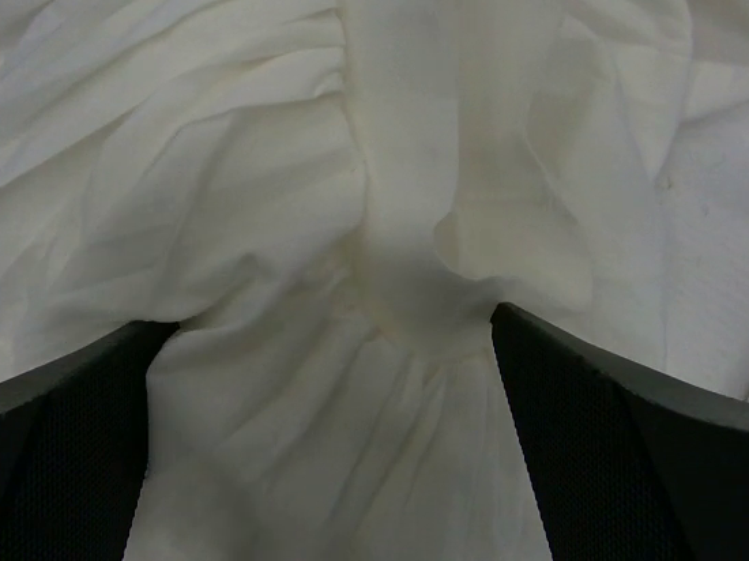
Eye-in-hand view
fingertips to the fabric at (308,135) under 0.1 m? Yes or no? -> Yes
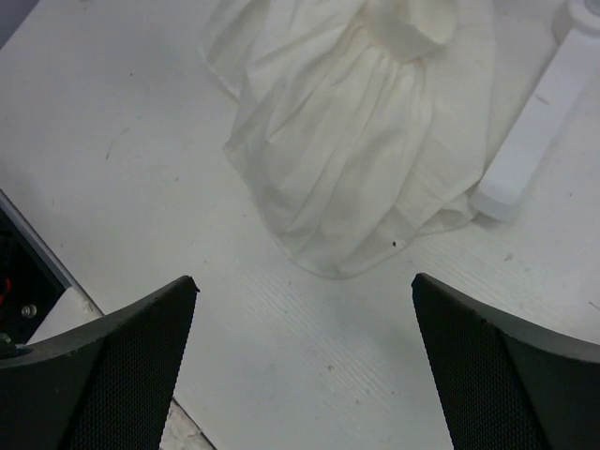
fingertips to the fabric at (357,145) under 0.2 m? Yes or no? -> Yes
